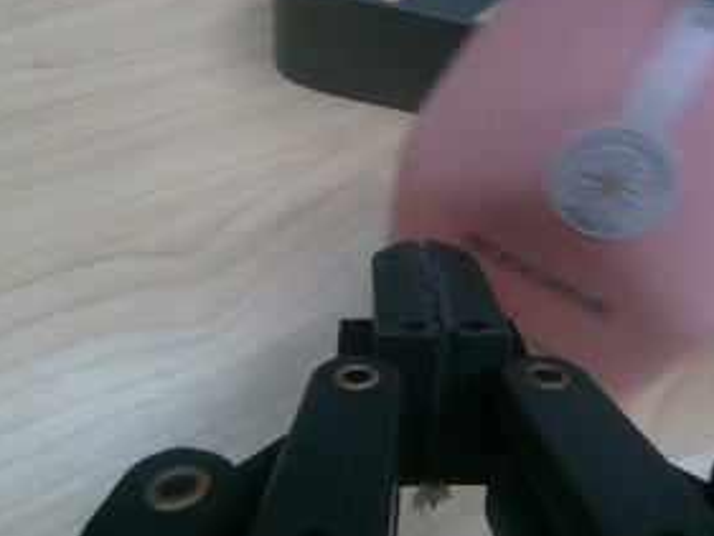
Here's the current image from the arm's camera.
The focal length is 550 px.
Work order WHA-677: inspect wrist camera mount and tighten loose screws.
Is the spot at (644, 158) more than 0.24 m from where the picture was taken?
No.

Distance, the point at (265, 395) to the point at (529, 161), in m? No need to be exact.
0.09 m.

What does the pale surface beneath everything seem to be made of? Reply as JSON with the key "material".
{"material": "wood"}

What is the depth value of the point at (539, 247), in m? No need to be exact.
0.11 m.

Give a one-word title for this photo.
Gripper

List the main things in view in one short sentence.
A black gripper, a blurry pink object with a round pale disc on it, and a dark object with a rounded corner are in view.

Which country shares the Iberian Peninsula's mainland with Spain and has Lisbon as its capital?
Portugal

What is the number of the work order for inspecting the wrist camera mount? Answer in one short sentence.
The work order number is WHA-677.

